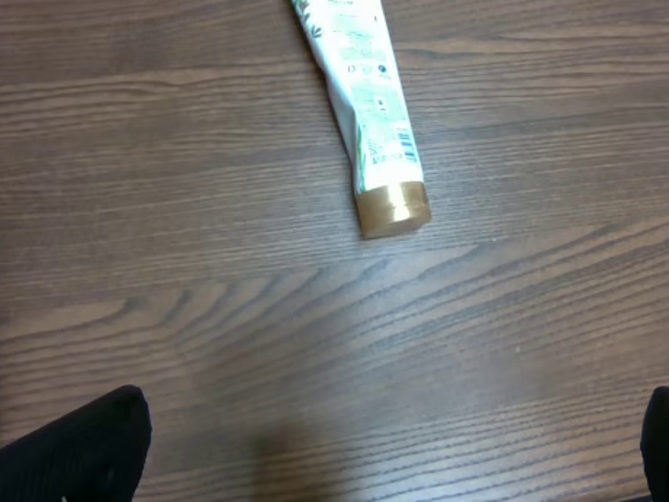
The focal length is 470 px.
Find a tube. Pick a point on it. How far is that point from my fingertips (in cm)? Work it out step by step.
Where the fingertips would meet: at (383, 413), depth ≈ 9.5 cm
Tube: at (338, 7), depth ≈ 33.1 cm
Forward = object depth - fingertip depth = 33.1 - 9.5 = 23.6 cm
Right of the fingertips ≈ -3.4 cm
Down from the fingertips ≈ -20.2 cm
Distance = √(forward² + right² + down²) = √(23.6² + (-3.4)² + (-20.2)²) = 31.2 cm
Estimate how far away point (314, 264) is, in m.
0.342
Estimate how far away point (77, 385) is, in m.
0.318
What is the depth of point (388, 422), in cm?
33.8
